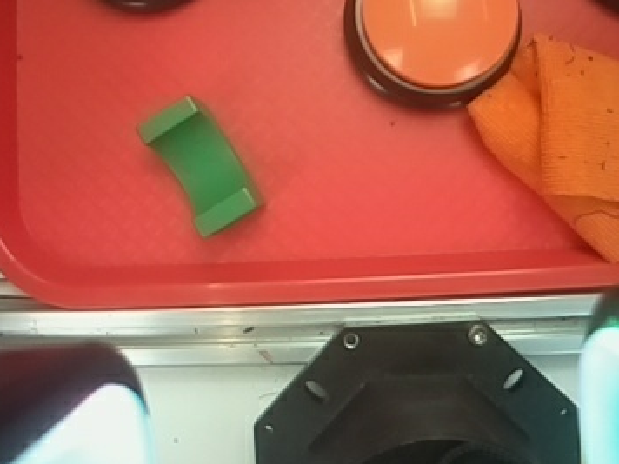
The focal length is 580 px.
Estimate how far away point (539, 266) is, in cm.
27.3
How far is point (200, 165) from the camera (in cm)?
26.7
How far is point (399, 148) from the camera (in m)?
0.288
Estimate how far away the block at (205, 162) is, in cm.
27.6
